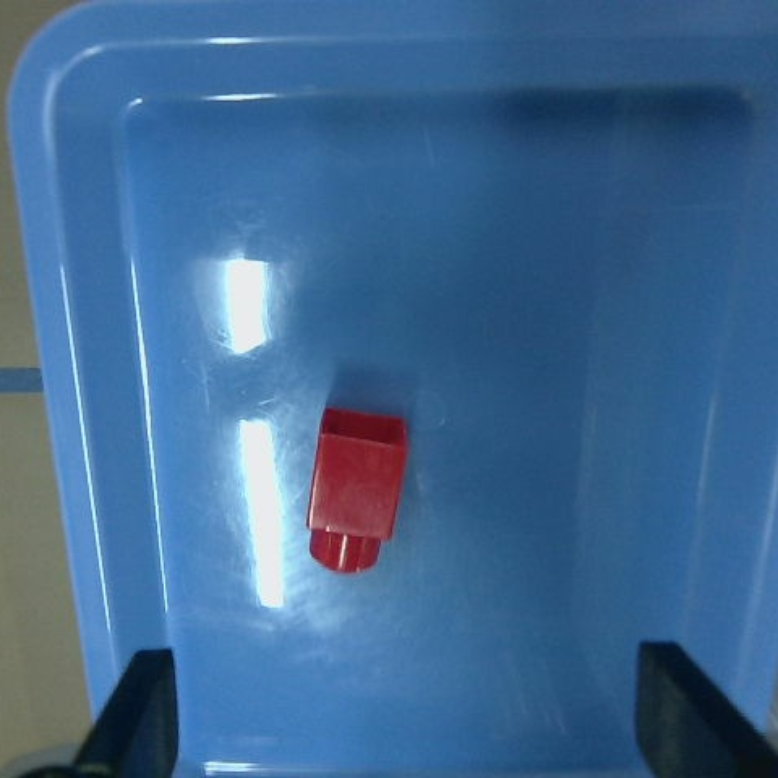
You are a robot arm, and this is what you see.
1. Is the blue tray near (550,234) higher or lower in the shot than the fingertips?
The blue tray near (550,234) is higher in the shot.
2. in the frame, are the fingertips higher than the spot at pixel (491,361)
No.
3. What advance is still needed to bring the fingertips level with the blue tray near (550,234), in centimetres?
Along where the gripper points, the separation between its tips and the blue tray is 10.7cm.
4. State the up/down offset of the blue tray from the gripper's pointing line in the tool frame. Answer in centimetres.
On the wrist cam picture, the blue tray is away from where the fingers aim, vertically, by 10.1cm up.
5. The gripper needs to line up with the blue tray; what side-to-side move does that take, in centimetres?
I need to move sideways to line up with the blue tray, and the move is 5.8cm right.
